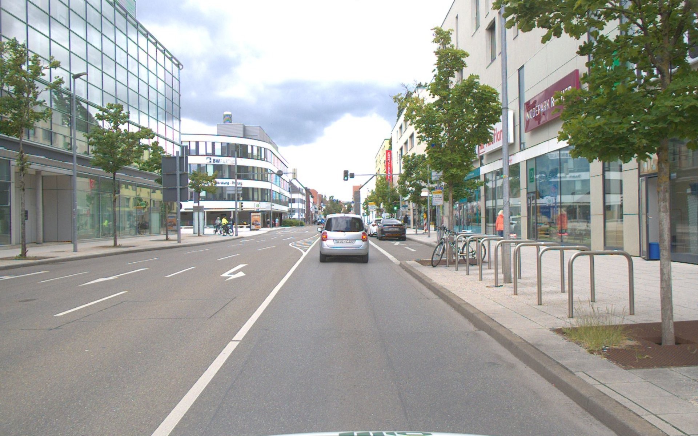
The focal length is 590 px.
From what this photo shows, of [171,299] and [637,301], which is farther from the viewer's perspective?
[171,299]

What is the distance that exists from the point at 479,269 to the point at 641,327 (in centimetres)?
791

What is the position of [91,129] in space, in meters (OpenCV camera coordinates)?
(-13.90, -4.28, 31.01)

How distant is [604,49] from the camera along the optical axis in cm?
646

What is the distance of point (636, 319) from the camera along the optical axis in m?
7.66

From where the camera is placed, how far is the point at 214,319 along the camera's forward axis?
8.62m

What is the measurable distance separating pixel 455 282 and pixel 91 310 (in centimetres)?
709

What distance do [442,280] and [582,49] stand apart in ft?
24.1

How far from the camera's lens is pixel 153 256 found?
86.7ft

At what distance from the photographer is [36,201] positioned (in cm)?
3259

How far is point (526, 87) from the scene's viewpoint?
2658 centimetres

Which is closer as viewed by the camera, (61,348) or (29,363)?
(29,363)

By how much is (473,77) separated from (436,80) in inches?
49.5

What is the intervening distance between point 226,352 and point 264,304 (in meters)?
3.46

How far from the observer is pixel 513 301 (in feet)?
31.4

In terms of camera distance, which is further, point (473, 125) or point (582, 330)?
point (473, 125)

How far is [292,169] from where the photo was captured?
5597 cm

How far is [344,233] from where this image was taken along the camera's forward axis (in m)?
18.8

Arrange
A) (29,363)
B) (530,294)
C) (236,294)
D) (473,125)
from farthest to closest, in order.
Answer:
(473,125)
(236,294)
(530,294)
(29,363)

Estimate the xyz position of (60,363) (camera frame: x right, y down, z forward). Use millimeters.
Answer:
(-3157, 1524, 6296)

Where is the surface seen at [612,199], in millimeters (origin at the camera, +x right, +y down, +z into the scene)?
(8165, -449, 18611)

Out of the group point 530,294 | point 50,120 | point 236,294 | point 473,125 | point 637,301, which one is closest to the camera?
point 637,301

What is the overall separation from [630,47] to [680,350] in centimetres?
319
